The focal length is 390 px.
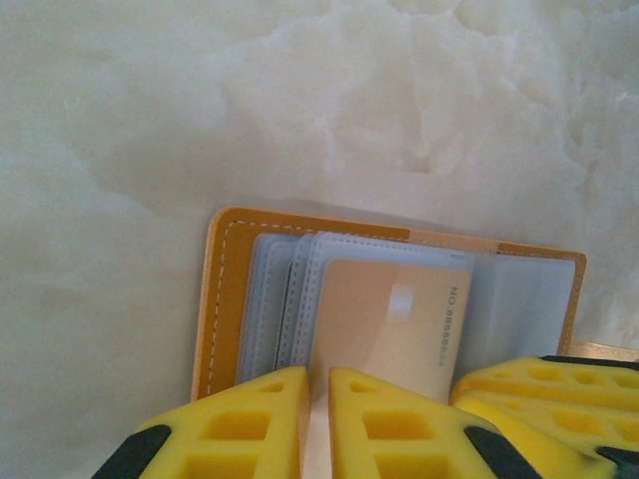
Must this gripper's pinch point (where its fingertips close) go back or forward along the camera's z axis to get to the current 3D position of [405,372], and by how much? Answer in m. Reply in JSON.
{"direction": "forward", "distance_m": 0.019}

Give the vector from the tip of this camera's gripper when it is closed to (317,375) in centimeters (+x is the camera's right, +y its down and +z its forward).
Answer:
(0.0, -0.2, 0.2)

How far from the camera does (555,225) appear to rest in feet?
0.525

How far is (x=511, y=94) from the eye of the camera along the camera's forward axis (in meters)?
0.130

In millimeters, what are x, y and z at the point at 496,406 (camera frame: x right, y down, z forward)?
(49, 44, 105)

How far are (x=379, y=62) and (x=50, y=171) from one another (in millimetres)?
79

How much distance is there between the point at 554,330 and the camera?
6.18 inches

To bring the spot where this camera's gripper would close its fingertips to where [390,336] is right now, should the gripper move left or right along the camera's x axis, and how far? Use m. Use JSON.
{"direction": "right", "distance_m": 0.020}

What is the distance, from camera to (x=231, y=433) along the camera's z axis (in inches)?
2.82

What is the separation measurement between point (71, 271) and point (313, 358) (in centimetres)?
5.5

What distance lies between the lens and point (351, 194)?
10.5 cm

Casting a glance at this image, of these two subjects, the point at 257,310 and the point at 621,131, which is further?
the point at 621,131

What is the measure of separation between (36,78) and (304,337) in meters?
0.072

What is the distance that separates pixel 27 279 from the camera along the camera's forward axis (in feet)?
0.233

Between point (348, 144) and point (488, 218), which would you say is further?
point (488, 218)

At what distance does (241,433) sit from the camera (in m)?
0.072

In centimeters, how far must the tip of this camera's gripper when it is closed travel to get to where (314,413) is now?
1.0

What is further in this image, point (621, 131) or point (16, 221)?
point (621, 131)

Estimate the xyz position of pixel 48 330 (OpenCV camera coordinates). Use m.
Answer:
(-0.051, 0.017, 0.074)

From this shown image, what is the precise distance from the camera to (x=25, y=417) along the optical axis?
75 mm

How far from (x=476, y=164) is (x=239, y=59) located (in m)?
0.083

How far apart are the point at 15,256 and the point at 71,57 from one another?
37mm

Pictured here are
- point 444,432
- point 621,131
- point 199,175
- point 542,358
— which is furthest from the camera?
point 621,131

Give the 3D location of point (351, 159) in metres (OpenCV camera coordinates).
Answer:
(0.010, -0.022, 0.102)

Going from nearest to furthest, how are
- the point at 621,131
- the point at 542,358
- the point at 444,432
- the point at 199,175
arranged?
the point at 444,432, the point at 199,175, the point at 542,358, the point at 621,131

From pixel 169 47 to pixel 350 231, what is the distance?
0.194 feet

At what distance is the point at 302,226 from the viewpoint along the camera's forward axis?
0.095 metres
